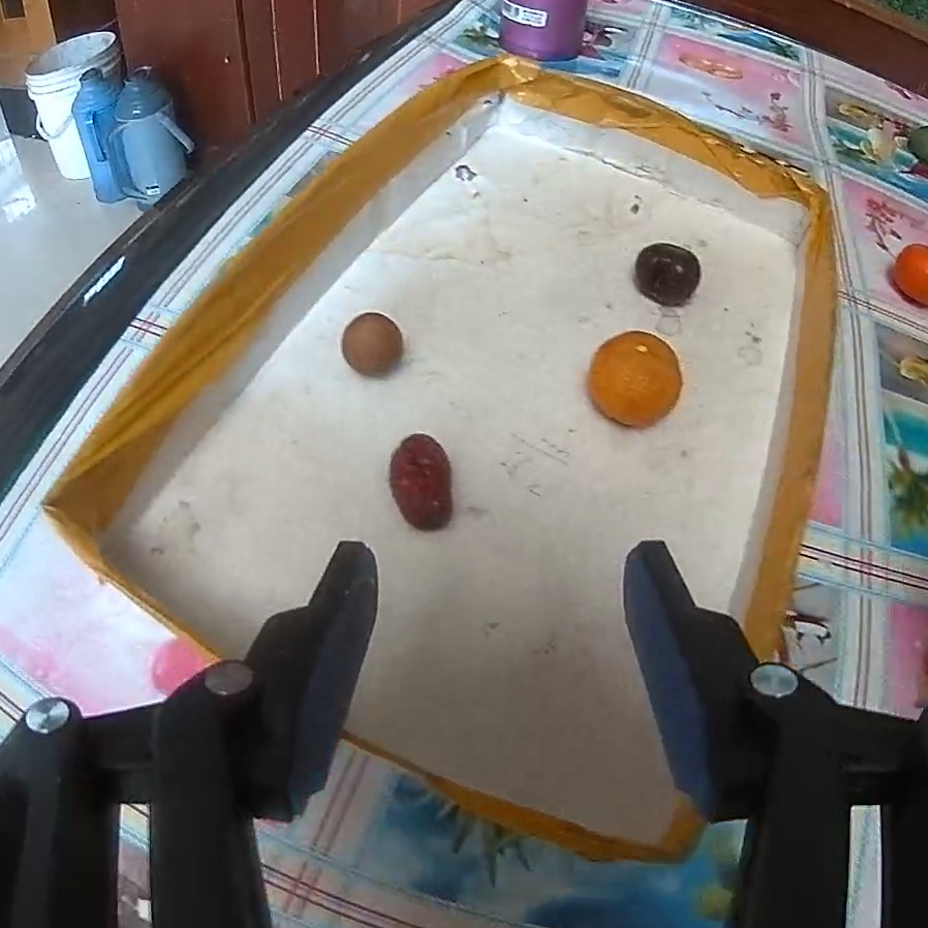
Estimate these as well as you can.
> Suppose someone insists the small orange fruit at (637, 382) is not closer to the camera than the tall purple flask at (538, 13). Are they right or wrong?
wrong
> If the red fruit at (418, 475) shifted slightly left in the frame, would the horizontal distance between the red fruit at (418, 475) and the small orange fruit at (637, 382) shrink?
no
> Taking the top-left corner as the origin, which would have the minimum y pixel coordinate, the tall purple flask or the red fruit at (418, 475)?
the tall purple flask
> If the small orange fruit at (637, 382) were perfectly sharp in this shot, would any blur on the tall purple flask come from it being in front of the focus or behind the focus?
behind the focus
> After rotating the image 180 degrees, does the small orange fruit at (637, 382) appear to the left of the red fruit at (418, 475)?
yes
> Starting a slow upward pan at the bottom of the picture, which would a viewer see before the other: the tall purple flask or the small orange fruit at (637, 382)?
the small orange fruit
